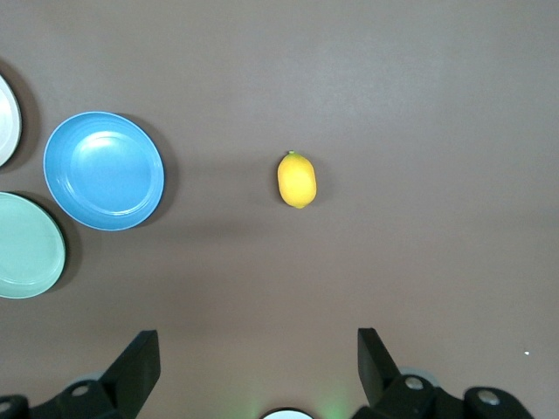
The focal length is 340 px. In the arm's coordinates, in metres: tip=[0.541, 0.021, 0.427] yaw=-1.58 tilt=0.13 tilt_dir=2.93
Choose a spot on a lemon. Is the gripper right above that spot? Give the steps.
Lemon: pixel (295, 170)
Spot straight below the gripper: (278, 187)
Error right in the image ≈ 0.027 m
Error up in the image ≈ 0.029 m
Image right, in the arm's axes = (cos(yaw), sin(yaw)) = (cos(-1.58), sin(-1.58)) = (-0.009, -1.000)
Image up, in the arm's axes = (-sin(yaw), cos(yaw)) = (1.000, -0.009)
Move = error right × image right + error up × image up = 0.027 × (-0.009, -1.000) + 0.029 × (1.000, -0.009) = (0.029, -0.027) m
Goal = tip + move = (0.541, 0.021) + (0.029, -0.027) = (0.570, -0.006) m
Distance to move = √(0.029² + (-0.027)²) = 0.040 m
Lined up (within 0.02 m)? 0.040 ≥ 0.02, so no
